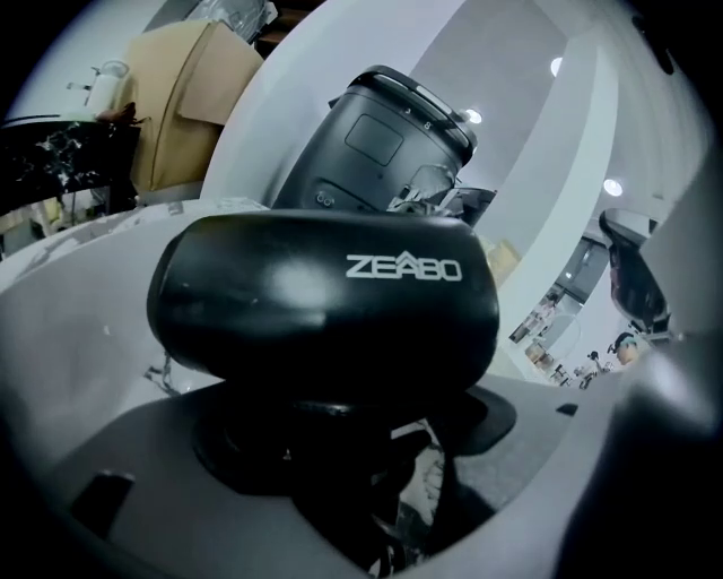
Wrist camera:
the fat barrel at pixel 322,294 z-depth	66 millimeters.
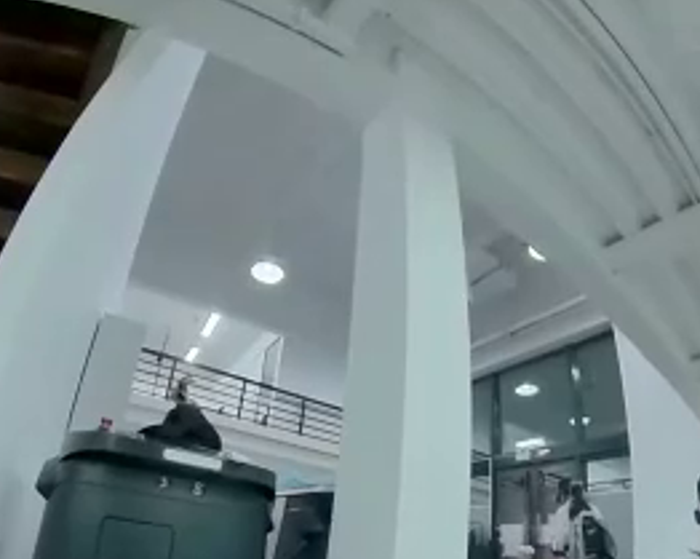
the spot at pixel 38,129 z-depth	1425 millimeters.
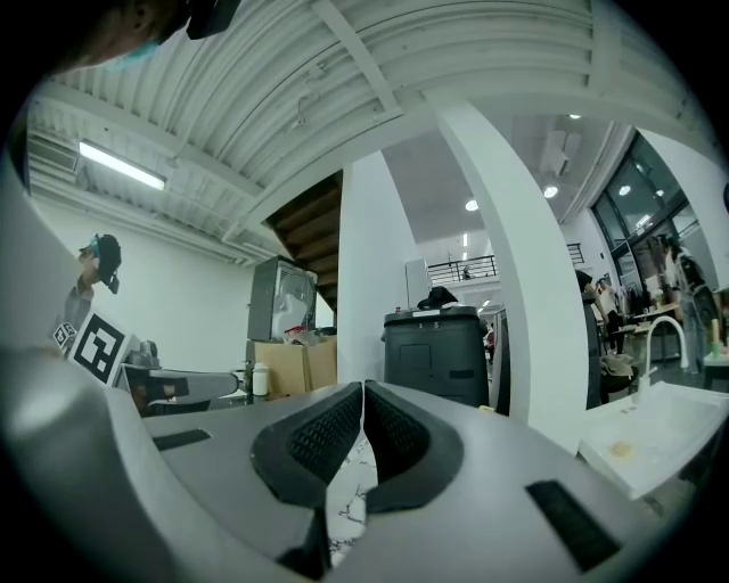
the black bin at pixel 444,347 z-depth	759 millimeters.
